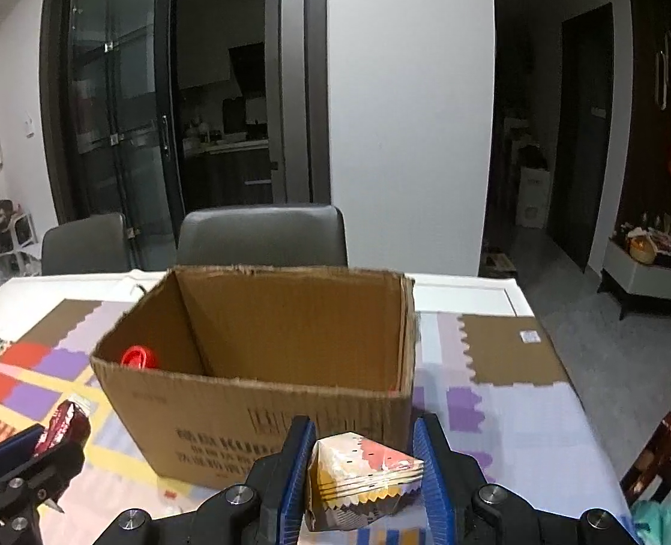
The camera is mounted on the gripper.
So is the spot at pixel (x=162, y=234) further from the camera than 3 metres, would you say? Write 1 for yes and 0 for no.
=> 0
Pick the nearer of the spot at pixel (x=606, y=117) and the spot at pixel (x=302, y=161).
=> The spot at pixel (x=302, y=161)
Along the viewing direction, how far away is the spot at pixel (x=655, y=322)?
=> 1.69 metres
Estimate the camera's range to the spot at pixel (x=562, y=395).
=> 0.35 metres
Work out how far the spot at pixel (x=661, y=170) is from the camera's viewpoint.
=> 1.61 metres
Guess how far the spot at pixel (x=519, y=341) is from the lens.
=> 0.46 metres
